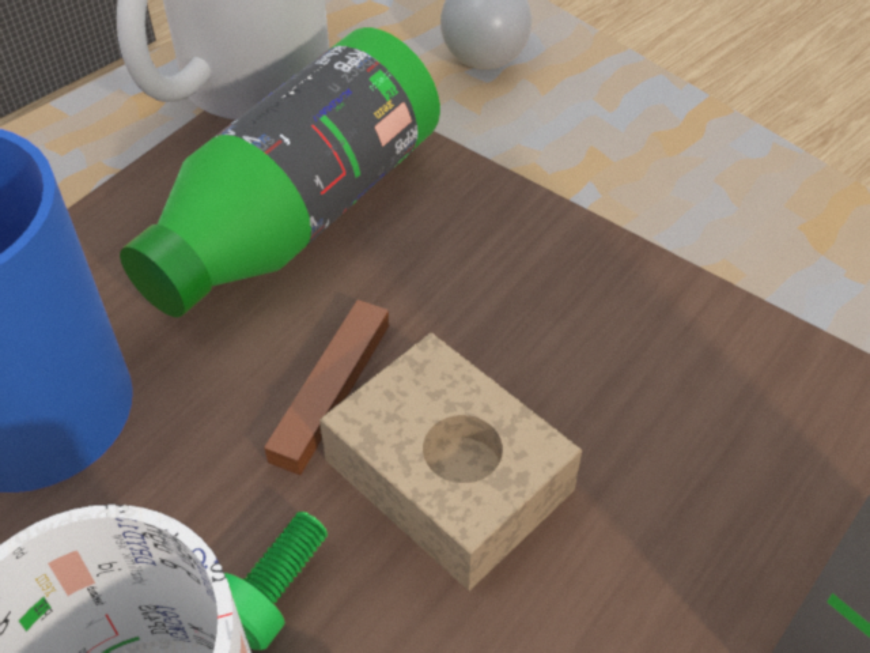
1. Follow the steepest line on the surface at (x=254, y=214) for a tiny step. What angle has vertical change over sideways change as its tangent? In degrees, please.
54
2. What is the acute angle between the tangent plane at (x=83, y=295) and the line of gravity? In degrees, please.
0
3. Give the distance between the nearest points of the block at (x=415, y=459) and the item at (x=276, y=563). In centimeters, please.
2
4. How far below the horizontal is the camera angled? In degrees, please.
51
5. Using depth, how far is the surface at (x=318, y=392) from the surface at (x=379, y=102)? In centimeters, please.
11
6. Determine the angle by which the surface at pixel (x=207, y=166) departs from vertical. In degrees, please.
62
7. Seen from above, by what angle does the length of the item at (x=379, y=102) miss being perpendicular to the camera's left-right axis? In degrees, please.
37
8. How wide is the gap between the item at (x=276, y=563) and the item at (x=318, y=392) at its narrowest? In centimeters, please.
2
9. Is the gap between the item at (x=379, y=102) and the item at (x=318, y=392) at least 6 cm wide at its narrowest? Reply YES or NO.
NO
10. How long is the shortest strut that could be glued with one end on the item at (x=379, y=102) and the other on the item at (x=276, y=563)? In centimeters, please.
8
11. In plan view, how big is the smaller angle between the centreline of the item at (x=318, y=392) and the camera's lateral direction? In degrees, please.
66
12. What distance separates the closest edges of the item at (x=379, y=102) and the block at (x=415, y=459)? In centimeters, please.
6
